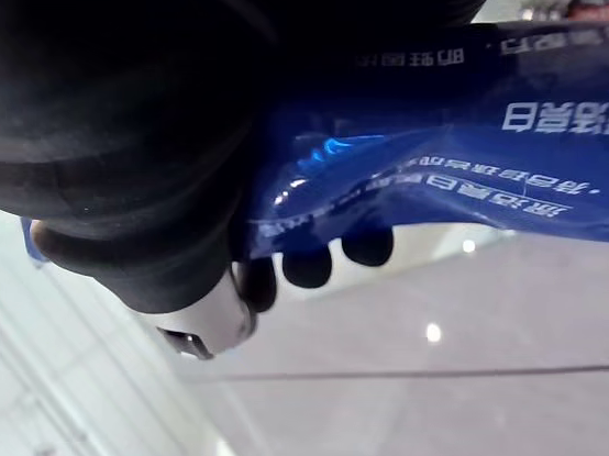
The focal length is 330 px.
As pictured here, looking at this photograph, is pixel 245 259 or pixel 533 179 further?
pixel 245 259

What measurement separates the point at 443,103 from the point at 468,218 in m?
0.036

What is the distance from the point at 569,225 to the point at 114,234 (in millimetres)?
103

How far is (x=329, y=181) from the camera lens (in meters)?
0.077

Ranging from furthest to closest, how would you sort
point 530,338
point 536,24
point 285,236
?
point 530,338, point 285,236, point 536,24

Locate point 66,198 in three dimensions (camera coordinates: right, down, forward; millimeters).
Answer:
(-40, -5, 53)

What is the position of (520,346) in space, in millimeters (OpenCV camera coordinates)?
(322, 178, 524)

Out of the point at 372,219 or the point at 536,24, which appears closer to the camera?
the point at 536,24

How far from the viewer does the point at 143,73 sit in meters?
0.047

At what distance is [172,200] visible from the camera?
0.059m

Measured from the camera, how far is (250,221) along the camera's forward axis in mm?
87

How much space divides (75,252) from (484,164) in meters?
0.088

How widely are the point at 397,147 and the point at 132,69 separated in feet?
0.169

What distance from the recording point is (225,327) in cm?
10.1

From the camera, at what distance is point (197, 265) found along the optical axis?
77 mm

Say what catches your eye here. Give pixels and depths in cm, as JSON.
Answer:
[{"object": "tube", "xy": [453, 159], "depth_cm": 7.4}]

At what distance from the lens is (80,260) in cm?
6.7

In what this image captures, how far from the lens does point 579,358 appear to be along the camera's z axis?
476 millimetres
